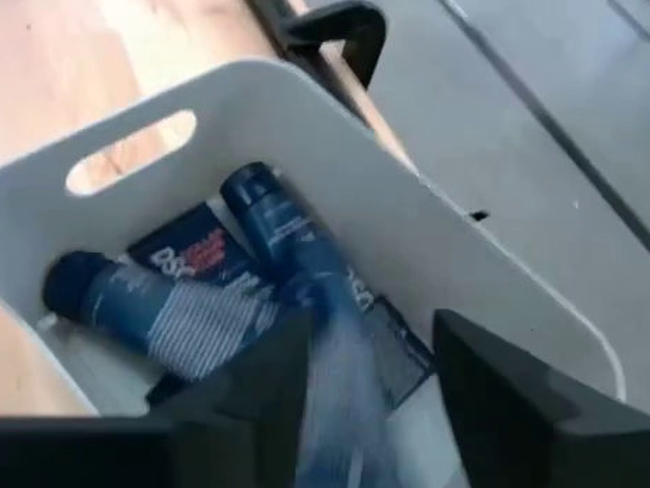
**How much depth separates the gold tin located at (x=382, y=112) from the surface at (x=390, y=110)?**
Gold tin not visible.

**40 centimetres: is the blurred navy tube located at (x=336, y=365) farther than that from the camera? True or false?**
False.

